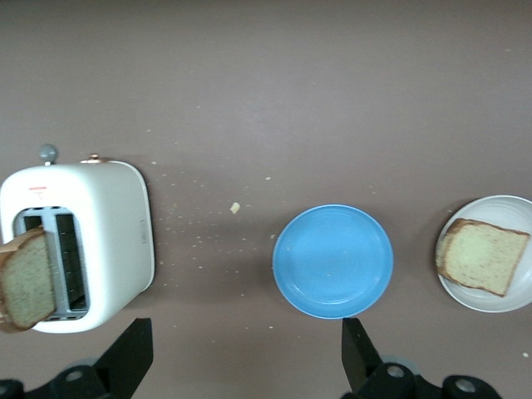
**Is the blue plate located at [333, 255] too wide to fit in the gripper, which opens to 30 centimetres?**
no

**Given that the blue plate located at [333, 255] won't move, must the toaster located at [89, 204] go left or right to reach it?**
right

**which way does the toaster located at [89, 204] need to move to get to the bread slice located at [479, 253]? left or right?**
right

